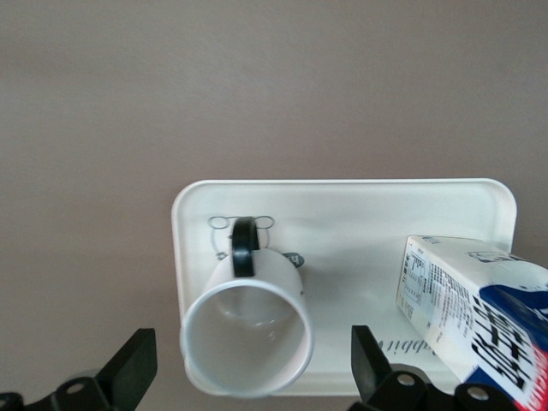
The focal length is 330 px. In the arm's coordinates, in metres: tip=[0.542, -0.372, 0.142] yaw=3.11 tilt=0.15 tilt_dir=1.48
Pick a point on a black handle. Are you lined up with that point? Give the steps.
Black handle: pixel (244, 231)
Spot straight below the gripper: (262, 274)
Offset right in the image ≈ -0.014 m
Offset up in the image ≈ 0.027 m
Image right, in the arm's axes = (cos(yaw), sin(yaw)) = (cos(3.11), sin(3.11)) = (-1.000, 0.032)
Image up, in the arm's axes = (-sin(yaw), cos(yaw)) = (-0.032, -1.000)
Move = offset right × image right + offset up × image up = -0.014 × (-1.000, 0.032) + 0.027 × (-0.032, -1.000) = (0.013, -0.027) m
Target = tip + move = (0.542, -0.372) + (0.013, -0.027) = (0.555, -0.399) m
Length of the move = √(0.013² + (-0.027)²) = 0.030 m
Lined up (within 0.02 m)? 0.030 ≥ 0.02, so no
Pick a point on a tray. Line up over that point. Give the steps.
Tray: pixel (343, 230)
Spot straight below the gripper: (262, 274)
Offset right in the image ≈ 0.072 m
Offset up in the image ≈ 0.005 m
Image right, in the arm's axes = (cos(yaw), sin(yaw)) = (cos(3.11), sin(3.11)) = (-1.000, 0.032)
Image up, in the arm's axes = (-sin(yaw), cos(yaw)) = (-0.032, -1.000)
Move = offset right × image right + offset up × image up = 0.072 × (-1.000, 0.032) + 0.005 × (-0.032, -1.000) = (-0.072, -0.003) m
Target = tip + move = (0.542, -0.372) + (-0.072, -0.003) = (0.470, -0.375) m
Length of the move = √((-0.072)² + (-0.003)²) = 0.072 m
Lined up to begin with (within 0.02 m)? 0.072 ≥ 0.02, so no
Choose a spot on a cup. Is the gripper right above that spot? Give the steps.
Cup: pixel (248, 338)
Spot straight below the gripper: (262, 274)
Offset right in the image ≈ -0.017 m
Offset up in the image ≈ -0.088 m
Image right, in the arm's axes = (cos(yaw), sin(yaw)) = (cos(3.11), sin(3.11)) = (-1.000, 0.032)
Image up, in the arm's axes = (-sin(yaw), cos(yaw)) = (-0.032, -1.000)
Move = offset right × image right + offset up × image up = -0.017 × (-1.000, 0.032) + (-0.088) × (-0.032, -1.000) = (0.020, 0.087) m
Target = tip + move = (0.542, -0.372) + (0.020, 0.087) = (0.562, -0.285) m
Length of the move = √(0.020² + 0.087²) = 0.089 m
Lined up (within 0.02 m)? 0.089 ≥ 0.02, so no
